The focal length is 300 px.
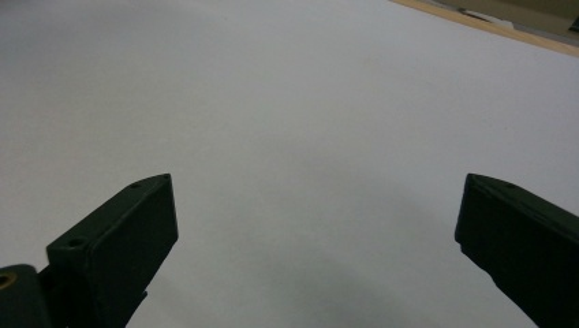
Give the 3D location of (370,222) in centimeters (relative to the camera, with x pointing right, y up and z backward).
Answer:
(4.2, -3.0, -15.2)

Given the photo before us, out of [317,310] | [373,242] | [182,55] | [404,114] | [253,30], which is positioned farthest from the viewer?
[253,30]

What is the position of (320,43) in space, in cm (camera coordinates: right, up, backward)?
(2.9, 11.3, -27.7)

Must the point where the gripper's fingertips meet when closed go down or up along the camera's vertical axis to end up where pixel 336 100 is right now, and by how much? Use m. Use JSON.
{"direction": "up", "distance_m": 0.053}

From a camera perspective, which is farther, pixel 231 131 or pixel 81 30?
pixel 81 30

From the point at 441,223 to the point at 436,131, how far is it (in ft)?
0.247

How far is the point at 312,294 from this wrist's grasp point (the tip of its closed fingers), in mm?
51

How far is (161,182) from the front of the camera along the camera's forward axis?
85mm

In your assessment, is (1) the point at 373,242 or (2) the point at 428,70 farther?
(2) the point at 428,70

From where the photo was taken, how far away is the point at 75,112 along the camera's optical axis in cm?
19.1

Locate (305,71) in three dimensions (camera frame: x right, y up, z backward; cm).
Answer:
(1.3, 7.5, -24.2)

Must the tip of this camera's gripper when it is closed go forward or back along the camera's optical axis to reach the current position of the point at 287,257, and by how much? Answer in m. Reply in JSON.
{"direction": "forward", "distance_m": 0.024}

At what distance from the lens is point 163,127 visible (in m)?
0.187

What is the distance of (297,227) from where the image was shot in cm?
14.7

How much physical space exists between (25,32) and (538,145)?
0.413 metres

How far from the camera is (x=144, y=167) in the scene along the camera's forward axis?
16.5cm

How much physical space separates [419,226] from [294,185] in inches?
2.70

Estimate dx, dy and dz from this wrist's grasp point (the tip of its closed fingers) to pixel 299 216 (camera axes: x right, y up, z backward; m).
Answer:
(-0.003, -0.020, -0.039)

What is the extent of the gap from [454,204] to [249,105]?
0.141 m

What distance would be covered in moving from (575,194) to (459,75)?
12.7 centimetres

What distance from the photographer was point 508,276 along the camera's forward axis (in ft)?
0.232

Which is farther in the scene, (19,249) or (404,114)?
(404,114)

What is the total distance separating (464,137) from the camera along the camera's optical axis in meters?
0.201

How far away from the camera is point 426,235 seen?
0.149 metres

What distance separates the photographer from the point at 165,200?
0.086 m

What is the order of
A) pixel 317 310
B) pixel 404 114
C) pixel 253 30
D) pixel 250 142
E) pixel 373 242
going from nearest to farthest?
pixel 317 310 → pixel 373 242 → pixel 250 142 → pixel 404 114 → pixel 253 30

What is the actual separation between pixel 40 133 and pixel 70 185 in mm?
51
